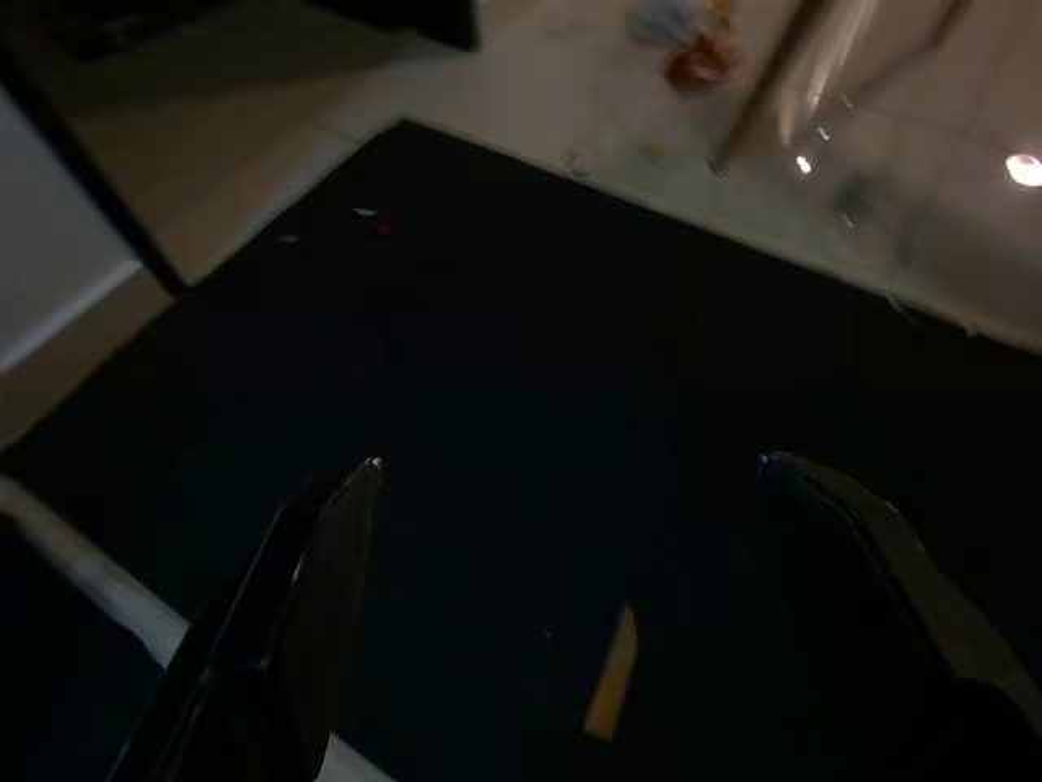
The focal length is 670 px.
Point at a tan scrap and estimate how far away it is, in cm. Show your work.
Pixel: (612, 691)
Endpoints: (595, 737), (635, 620)
Span in pixels = √((635 - 595)² + (737 - 620)²) = 124 px
Real span ≈ 12.8 cm
Distance from the camera = focal length · real span / span in pixels = 670 · 12.8 / 124 = 69.2 cm
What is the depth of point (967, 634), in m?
0.069
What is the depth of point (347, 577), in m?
0.094
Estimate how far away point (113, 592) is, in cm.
81.6
